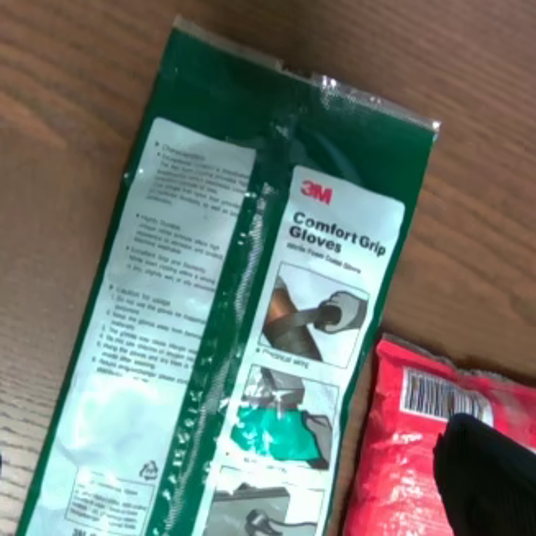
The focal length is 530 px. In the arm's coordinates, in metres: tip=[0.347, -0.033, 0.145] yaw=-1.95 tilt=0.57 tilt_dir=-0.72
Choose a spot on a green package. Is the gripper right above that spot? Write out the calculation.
Green package: pixel (272, 177)
Where the gripper would land: (144, 356)
Gap right in the picture ~ 0.057 m
Gap up in the picture ~ 0.082 m
Picture right, in the arm's axes = (cos(yaw), sin(yaw)) = (cos(-1.95), sin(-1.95)) = (-0.370, -0.929)
Picture up, in the arm's axes = (-sin(yaw), cos(yaw)) = (0.929, -0.370)
Move = gap right * picture right + gap up * picture up = 0.057 * (-0.370, -0.929) + 0.082 * (0.929, -0.370) = (0.055, -0.083) m
New position = tip + move = (0.347, -0.033) + (0.055, -0.083) = (0.402, -0.116) m
Distance to move = sqrt(0.055**2 + (-0.083)**2) = 0.100 m
Lined up (within 0.02 m)? 0.100 >= 0.02, so no
